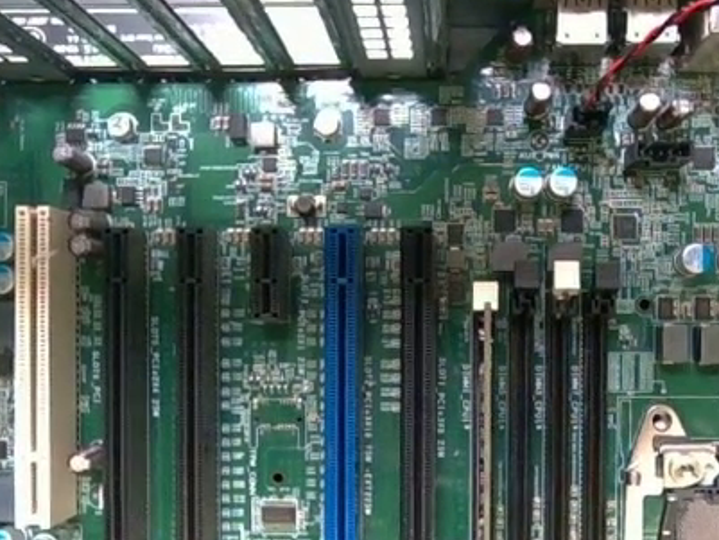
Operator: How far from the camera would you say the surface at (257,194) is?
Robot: 20.7 cm.
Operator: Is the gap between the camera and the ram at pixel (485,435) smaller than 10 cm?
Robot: No.
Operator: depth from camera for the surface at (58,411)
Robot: 19.6 cm.
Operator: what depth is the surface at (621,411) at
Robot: 18.8 cm.
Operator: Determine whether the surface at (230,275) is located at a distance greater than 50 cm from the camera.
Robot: No.
